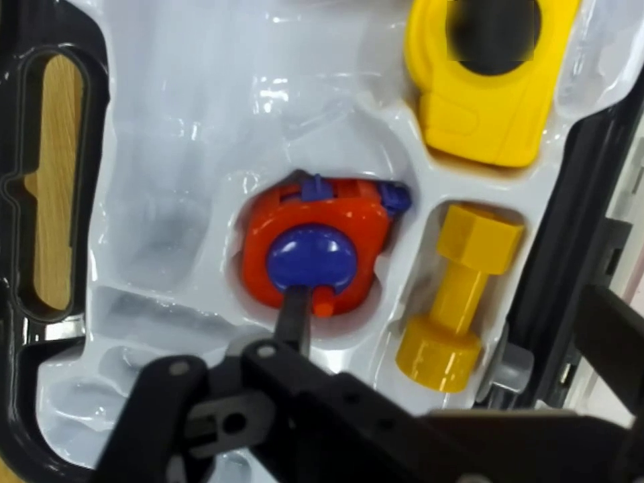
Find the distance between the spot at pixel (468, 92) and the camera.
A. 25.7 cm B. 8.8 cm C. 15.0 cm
C

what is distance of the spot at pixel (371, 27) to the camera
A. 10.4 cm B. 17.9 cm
B

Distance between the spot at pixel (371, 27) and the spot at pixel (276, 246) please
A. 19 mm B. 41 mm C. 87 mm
C

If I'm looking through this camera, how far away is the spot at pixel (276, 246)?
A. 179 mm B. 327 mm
A

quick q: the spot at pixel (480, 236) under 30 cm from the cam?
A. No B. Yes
B

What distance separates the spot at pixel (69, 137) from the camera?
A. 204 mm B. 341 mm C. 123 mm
B

